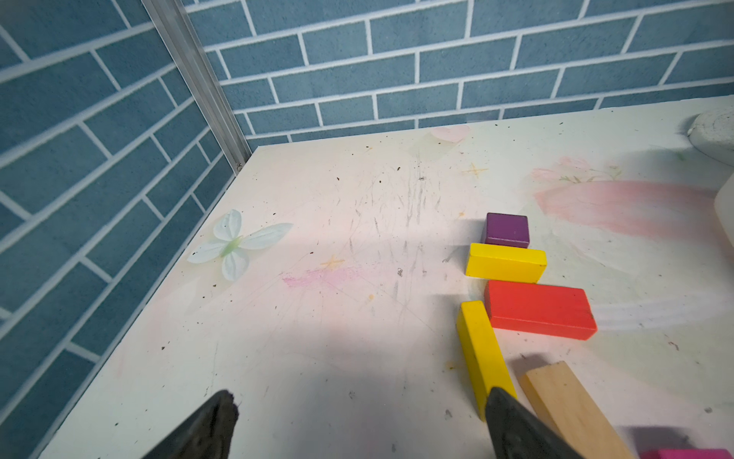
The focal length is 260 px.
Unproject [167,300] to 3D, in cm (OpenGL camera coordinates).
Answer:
(-18.2, -4.8, -24.5)

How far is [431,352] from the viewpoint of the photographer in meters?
0.18

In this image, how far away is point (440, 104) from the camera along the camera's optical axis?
386mm

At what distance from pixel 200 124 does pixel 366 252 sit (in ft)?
1.21

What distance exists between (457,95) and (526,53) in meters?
0.09

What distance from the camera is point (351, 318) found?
20.3cm

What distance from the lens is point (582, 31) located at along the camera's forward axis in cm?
30.1

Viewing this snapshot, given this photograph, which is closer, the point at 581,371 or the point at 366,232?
the point at 581,371

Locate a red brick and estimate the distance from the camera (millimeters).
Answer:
[540, 310], 170 millimeters

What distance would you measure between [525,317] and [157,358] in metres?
0.28

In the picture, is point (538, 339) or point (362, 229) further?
point (362, 229)

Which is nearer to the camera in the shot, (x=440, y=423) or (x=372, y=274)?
(x=440, y=423)

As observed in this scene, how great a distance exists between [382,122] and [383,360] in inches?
13.91

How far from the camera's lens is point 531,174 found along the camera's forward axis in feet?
0.92

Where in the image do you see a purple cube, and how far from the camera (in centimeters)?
(506, 229), 20.4 centimeters

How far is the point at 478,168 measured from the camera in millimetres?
303

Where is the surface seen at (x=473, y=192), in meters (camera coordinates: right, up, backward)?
(0.123, 0.052, -0.275)

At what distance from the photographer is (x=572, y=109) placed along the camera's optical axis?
1.185ft

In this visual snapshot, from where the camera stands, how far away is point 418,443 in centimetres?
14.5
